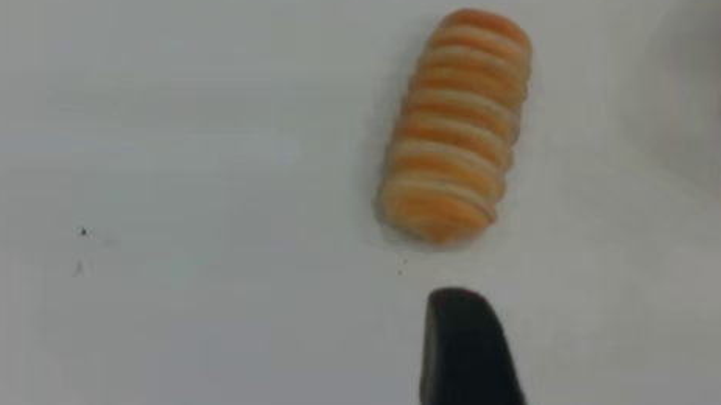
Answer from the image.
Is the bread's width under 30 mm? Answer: No.
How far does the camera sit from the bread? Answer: I'd say 494 mm.
